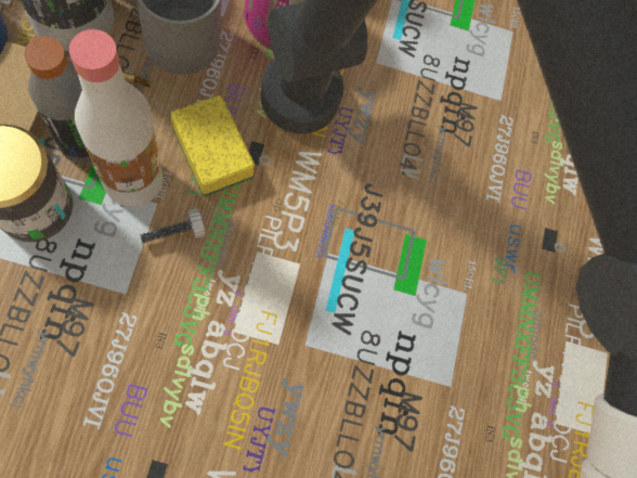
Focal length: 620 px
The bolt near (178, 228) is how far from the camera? about 59.2 centimeters
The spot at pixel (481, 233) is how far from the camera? about 66.6 centimeters
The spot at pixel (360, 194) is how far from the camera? about 65.5 centimeters
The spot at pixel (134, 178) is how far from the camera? about 54.3 centimeters
